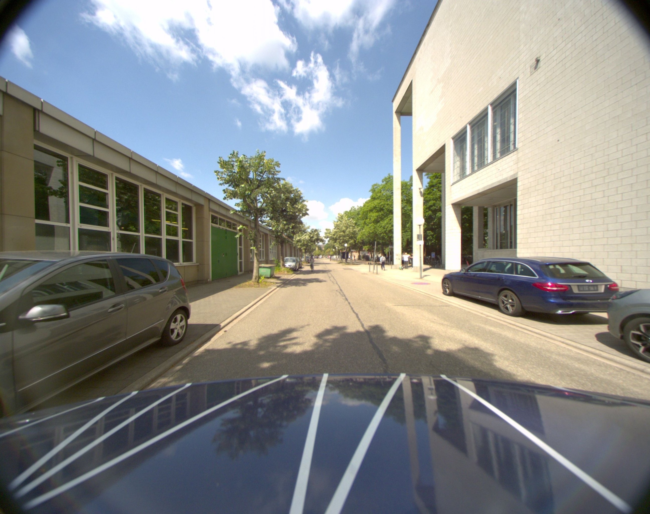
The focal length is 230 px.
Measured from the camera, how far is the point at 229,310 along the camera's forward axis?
276 inches

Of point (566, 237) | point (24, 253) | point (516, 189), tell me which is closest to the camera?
point (24, 253)

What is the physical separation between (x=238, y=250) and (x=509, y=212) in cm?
1891

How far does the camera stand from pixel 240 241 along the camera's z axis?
1984cm

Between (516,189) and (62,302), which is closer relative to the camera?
(62,302)

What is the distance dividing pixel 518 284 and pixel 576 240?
13.8 ft

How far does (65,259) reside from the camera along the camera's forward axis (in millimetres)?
6415

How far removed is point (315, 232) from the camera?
45.6m

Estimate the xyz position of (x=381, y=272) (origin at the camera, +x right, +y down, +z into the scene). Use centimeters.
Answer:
(528, 126, 2179)

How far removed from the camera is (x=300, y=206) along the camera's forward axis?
59.9 feet

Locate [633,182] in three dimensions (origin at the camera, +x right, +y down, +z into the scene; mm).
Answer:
(8097, -2018, 6009)

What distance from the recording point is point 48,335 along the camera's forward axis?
1.97 metres

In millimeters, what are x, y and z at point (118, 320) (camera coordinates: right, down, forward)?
(-2552, 746, 2808)

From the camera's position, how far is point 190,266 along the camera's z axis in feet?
38.9

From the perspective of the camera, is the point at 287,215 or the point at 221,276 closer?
the point at 221,276

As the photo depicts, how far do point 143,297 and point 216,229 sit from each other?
12.4 meters

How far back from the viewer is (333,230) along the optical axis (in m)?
46.4

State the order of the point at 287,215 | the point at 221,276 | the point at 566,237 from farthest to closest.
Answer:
the point at 287,215 > the point at 221,276 > the point at 566,237

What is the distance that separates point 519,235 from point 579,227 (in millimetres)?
2188

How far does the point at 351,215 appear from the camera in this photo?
7143 centimetres

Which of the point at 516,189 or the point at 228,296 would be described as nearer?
the point at 228,296

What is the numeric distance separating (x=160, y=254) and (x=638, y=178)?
15.6 meters

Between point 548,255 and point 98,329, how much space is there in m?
12.1
